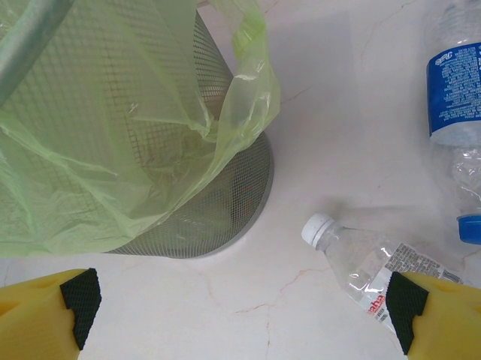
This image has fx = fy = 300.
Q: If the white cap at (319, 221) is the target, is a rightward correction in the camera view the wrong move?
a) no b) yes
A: a
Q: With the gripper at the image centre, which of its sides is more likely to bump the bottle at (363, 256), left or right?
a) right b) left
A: a
